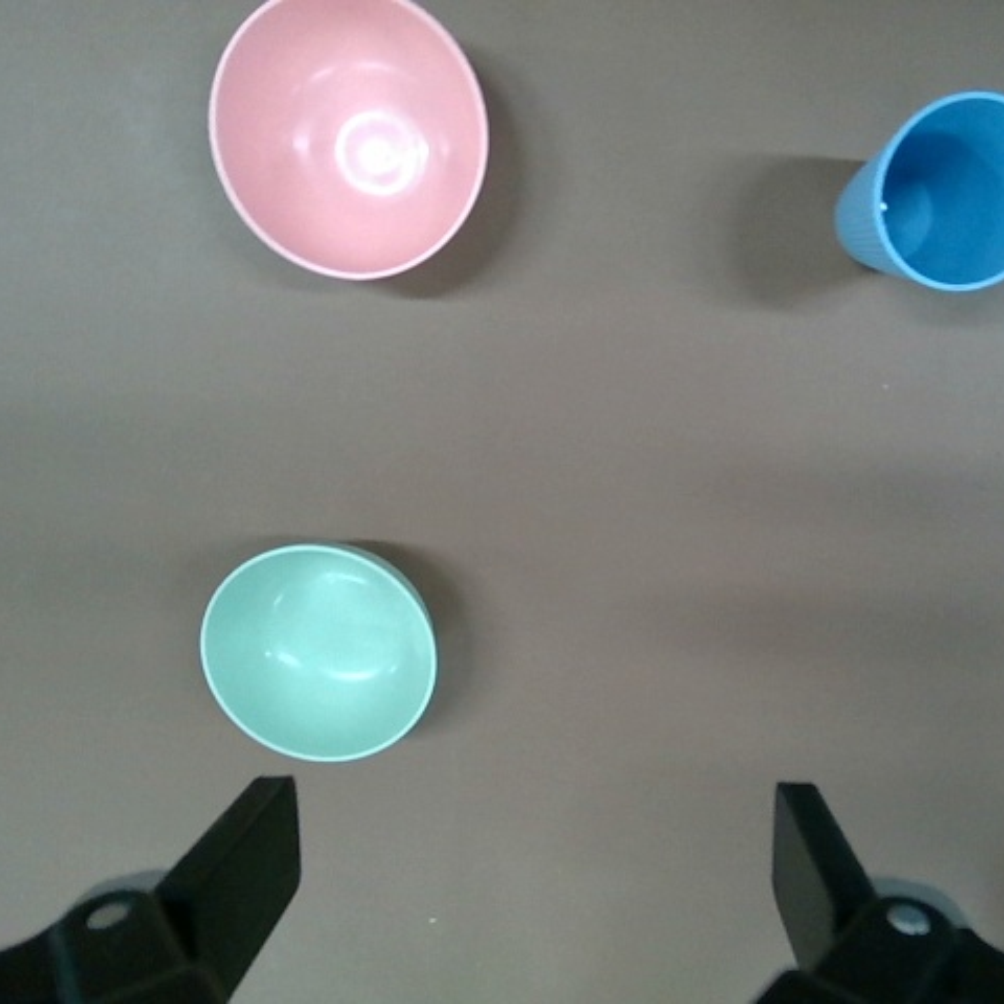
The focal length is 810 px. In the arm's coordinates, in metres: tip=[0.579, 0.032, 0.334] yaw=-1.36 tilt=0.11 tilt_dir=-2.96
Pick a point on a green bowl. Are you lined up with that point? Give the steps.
Green bowl: at (321, 653)
Where the gripper would land: (574, 478)
Error right in the image ≈ -0.165 m
Error up in the image ≈ -0.111 m
Image right, in the arm's axes = (cos(yaw), sin(yaw)) = (cos(-1.36), sin(-1.36)) = (0.209, -0.978)
Image up, in the arm's axes = (-sin(yaw), cos(yaw)) = (0.978, 0.209)
Move = error right × image right + error up × image up = -0.165 × (0.209, -0.978) + (-0.111) × (0.978, 0.209) = (-0.143, 0.138) m
Target = tip + move = (0.579, 0.032) + (-0.143, 0.138) = (0.436, 0.170) m
Distance to move = √((-0.143)² + 0.138²) = 0.199 m
Lined up (within 0.02 m)? 0.199 ≥ 0.02, so no
